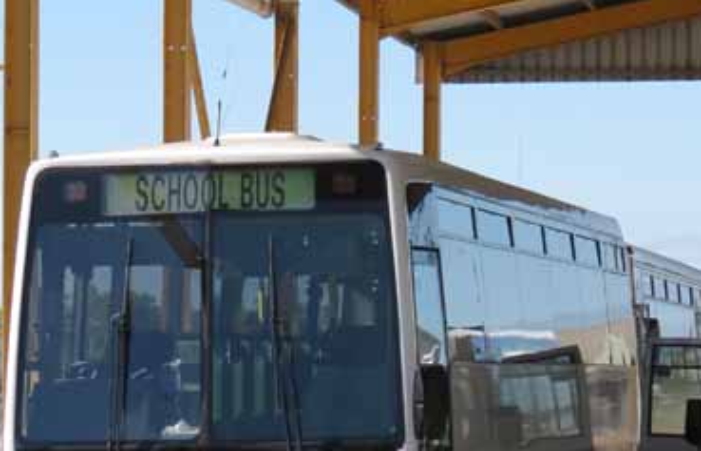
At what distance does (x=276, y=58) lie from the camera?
31.0 meters

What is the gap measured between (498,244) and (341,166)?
3.34 m

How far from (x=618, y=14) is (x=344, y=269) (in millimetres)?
25319

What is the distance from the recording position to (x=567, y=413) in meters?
20.1

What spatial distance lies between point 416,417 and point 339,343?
58 centimetres

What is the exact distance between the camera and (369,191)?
48.5 ft

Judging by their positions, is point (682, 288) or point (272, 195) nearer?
point (272, 195)

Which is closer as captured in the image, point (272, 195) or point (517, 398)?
point (272, 195)

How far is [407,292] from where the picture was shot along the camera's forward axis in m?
14.6

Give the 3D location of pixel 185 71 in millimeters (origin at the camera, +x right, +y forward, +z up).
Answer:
(-1519, 24945, 1413)

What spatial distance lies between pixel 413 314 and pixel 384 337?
8.2 inches

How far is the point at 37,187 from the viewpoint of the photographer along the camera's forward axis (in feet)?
49.3

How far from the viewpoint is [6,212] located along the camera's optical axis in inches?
716

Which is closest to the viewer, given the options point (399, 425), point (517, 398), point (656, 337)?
point (399, 425)

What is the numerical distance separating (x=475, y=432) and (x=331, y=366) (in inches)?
81.0

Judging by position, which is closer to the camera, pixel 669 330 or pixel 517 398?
pixel 517 398

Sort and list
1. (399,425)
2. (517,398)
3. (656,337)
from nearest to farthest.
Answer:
(399,425), (517,398), (656,337)

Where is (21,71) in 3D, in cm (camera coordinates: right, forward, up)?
(-223, 1845, 105)

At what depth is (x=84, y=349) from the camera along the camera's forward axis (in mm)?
14664

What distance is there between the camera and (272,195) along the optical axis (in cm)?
1487

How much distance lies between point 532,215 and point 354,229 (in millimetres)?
5199

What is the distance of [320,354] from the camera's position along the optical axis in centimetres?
1453

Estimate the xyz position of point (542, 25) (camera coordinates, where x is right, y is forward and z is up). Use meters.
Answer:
(2.80, 39.62, 2.91)
